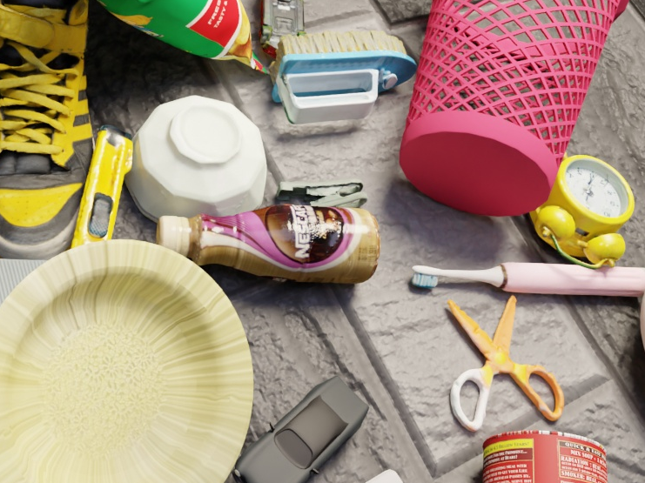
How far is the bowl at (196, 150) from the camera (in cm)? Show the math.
Edges: (125, 178), (267, 177)
Physical size across the line of sight ≈ 11.2 cm
Size in pixels = √((267 - 125)² + (178 - 177)²) = 142 px
Focal length ≈ 800 px
Distance = focal length · physical size / size in pixels = 800 · 11.2 / 142 = 63.1 cm
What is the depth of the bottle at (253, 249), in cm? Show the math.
Edges: (156, 234), (380, 249)
Physical size across the line of sight ≈ 17.1 cm
Size in pixels = √((380 - 156)² + (249 - 234)²) = 225 px
Distance = focal length · physical size / size in pixels = 800 · 17.1 / 225 = 60.8 cm
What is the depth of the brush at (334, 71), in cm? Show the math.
Edges: (270, 78), (415, 70)
Physical size across the line of sight ≈ 13.0 cm
Size in pixels = √((415 - 270)² + (78 - 70)²) = 145 px
Distance = focal length · physical size / size in pixels = 800 · 13.0 / 145 = 71.7 cm
